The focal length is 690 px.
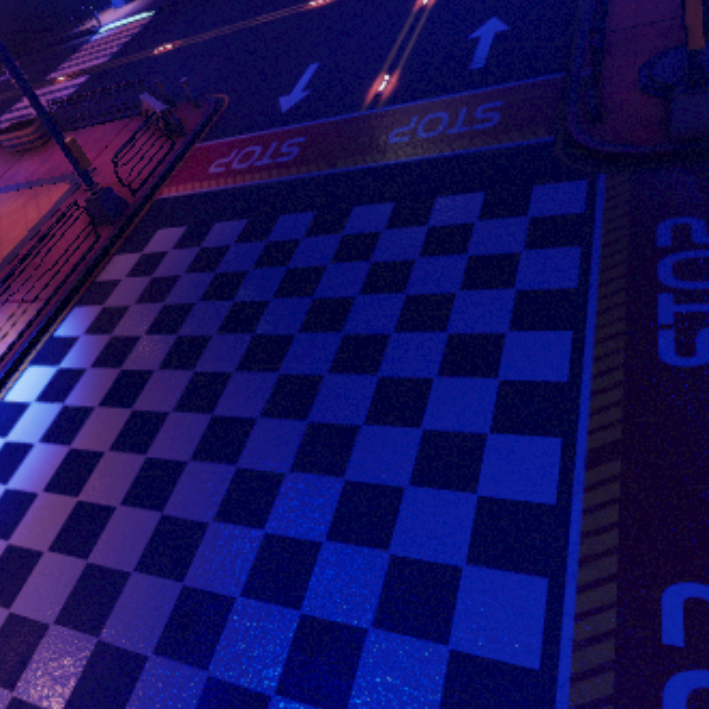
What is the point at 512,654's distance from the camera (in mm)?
7794

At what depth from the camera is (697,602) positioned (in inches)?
299

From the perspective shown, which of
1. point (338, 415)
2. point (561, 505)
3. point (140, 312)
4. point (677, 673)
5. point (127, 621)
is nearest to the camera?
point (677, 673)

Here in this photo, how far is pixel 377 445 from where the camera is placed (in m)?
10.1

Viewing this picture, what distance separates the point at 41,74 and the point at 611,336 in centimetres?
3460

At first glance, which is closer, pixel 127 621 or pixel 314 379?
pixel 127 621

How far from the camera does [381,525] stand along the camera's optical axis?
923 cm

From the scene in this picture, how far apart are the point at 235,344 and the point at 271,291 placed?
4.67 ft

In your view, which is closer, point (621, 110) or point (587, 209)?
point (587, 209)

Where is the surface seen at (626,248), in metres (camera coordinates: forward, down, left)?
(11.06, -1.74, -4.12)

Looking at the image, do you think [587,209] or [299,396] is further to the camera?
[587,209]

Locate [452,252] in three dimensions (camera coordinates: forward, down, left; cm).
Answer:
(1235, -189, -168)

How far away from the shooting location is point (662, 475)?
853cm

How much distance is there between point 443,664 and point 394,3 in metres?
20.7

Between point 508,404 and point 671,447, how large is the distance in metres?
1.97

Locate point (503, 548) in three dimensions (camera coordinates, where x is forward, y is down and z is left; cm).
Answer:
(854, 213, -164)

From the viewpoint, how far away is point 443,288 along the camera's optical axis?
38.7ft

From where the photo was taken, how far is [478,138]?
14593 millimetres

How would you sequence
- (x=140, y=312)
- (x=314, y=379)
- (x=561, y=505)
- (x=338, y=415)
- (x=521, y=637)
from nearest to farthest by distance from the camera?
(x=521, y=637), (x=561, y=505), (x=338, y=415), (x=314, y=379), (x=140, y=312)

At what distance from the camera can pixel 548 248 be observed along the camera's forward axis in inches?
458

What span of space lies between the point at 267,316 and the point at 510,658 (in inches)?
279

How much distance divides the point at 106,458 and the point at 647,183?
404 inches

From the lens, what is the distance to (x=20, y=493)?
11833 millimetres
